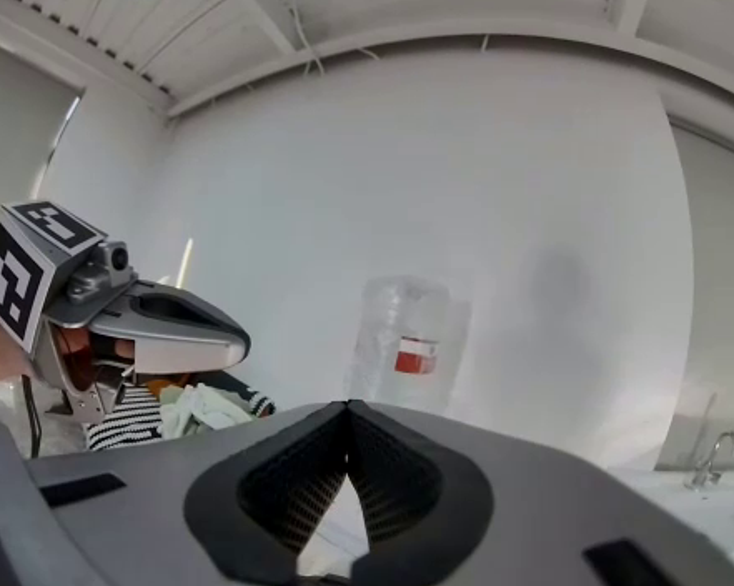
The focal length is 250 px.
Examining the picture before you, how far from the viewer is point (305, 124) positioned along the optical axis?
132.2 centimetres

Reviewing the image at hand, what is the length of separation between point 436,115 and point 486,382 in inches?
46.61

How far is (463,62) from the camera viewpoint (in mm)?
1016

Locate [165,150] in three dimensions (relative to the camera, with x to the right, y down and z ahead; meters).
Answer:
(-2.249, -1.590, 2.059)

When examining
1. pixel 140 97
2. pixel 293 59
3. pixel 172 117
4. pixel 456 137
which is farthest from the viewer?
pixel 172 117

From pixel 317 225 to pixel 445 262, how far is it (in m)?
0.629

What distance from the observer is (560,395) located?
740 mm

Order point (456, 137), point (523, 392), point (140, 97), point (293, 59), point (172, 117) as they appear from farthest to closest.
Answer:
point (172, 117), point (140, 97), point (293, 59), point (456, 137), point (523, 392)

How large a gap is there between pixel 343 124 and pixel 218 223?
1019 mm

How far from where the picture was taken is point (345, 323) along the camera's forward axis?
1.057 metres

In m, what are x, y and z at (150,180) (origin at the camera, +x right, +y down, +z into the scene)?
(-2.403, -1.238, 2.062)

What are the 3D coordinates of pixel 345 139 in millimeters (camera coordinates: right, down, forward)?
(-105, -822, 1199)

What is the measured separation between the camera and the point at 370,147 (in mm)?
1138

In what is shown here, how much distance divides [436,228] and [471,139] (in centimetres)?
46.2

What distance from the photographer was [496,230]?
2.930ft

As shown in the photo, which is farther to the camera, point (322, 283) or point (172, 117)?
point (172, 117)

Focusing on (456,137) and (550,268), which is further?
(456,137)

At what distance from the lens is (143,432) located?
2.718 feet

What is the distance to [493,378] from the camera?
2.725 feet

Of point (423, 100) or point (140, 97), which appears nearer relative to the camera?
point (423, 100)

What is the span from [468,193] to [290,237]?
0.863 metres

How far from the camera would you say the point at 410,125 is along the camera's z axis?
1.078 meters

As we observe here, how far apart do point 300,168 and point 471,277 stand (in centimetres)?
105.8
